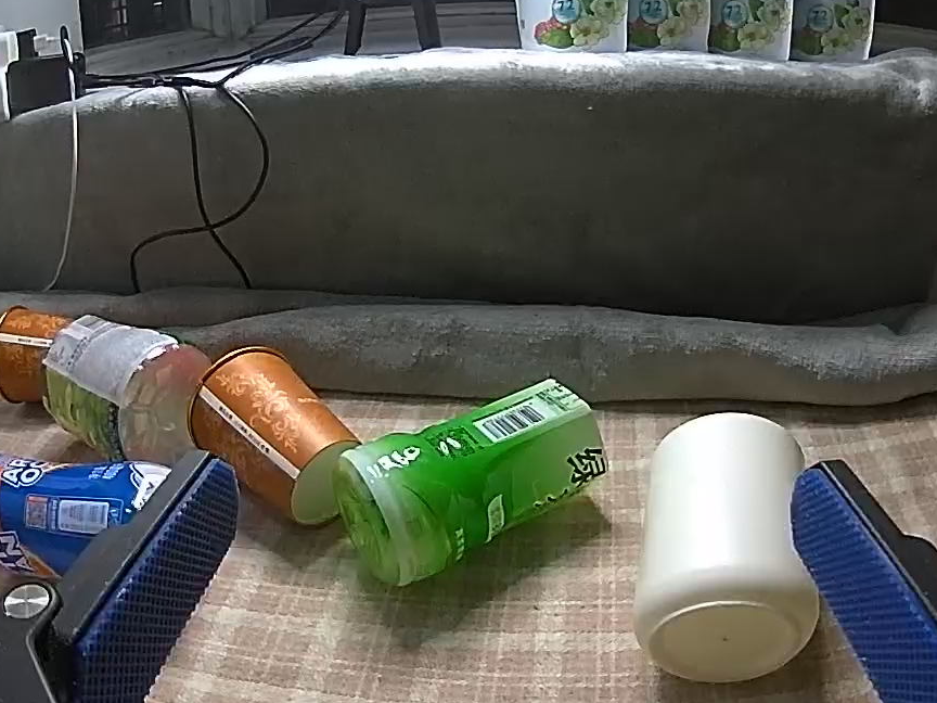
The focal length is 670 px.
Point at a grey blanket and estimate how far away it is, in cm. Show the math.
Location: (346, 342)
Opposite edges: (451, 396), (452, 304)
Apparent size = √((452 - 451)² + (396 - 304)²) = 92 px
Physical size ≈ 5.7 cm
Depth = focal length · physical size / apparent size = 670 · 5.7 / 92 = 41.5 cm
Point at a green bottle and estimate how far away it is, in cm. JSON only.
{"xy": [419, 498], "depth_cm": 25.7}
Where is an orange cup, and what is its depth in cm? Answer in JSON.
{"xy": [21, 342], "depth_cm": 36.5}
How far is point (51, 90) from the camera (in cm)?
42.2
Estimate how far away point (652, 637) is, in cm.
21.0
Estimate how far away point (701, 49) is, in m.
0.48
